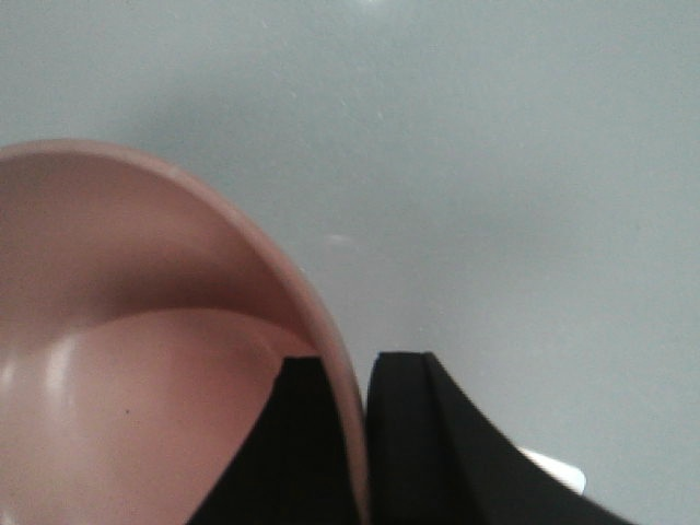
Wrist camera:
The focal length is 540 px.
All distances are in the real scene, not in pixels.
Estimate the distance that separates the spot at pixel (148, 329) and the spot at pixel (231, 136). Approximately 11.2 cm.
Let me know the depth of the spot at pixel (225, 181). The camera is 23.8 cm from the spot at pixel (225, 181).
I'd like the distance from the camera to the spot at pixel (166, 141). Estimated at 24.4 cm.
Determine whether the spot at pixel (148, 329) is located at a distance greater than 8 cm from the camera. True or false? true
